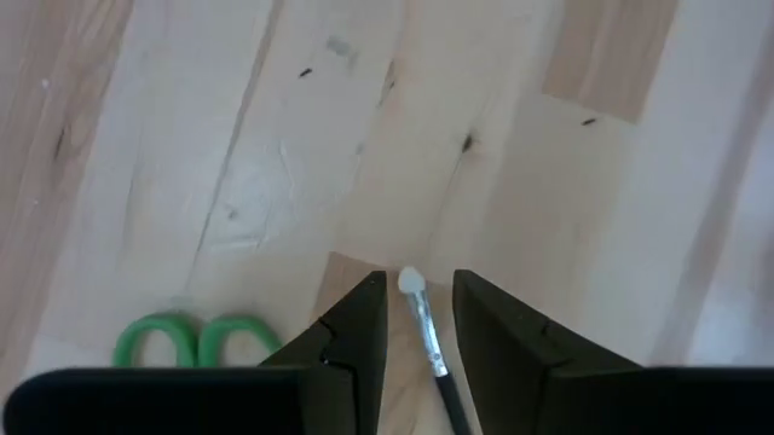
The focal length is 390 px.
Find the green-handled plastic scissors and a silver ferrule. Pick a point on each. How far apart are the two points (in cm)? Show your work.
Green-handled plastic scissors: at (197, 351), depth ~ 13.3 cm
Silver ferrule: at (417, 297), depth ~ 13.7 cm
Offset across the image ~ 7.8 cm
Depth offset = 13.7 - 13.3 = 0.4 cm
Total distance = sqrt(offset across the image**2 + depth offset**2) = sqrt(7.8**2 + 0.4**2) = 7.8 cm
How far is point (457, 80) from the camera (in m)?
0.14
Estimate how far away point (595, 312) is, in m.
0.14
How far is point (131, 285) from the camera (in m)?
0.13
